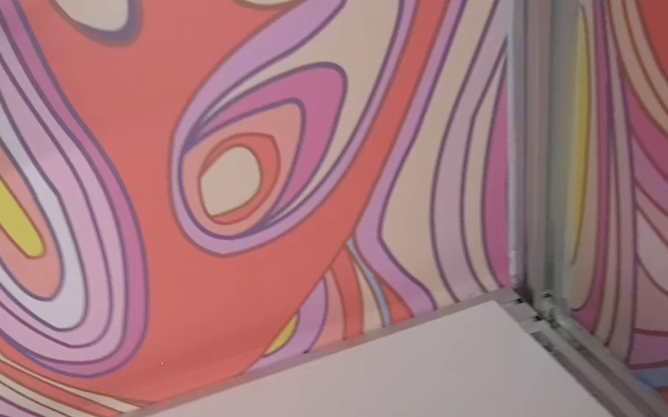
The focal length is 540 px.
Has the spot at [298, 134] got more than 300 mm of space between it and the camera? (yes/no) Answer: Yes.
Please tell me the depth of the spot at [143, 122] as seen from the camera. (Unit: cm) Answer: Its depth is about 45.4 cm.
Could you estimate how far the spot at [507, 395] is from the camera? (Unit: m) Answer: Its depth is about 0.440 m.
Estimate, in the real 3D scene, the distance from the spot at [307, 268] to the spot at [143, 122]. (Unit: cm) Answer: roughly 20.2 cm
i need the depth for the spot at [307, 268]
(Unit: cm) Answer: It's roughly 53.9 cm from the lens.
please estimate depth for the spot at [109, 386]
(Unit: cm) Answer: I'd estimate 51.7 cm.
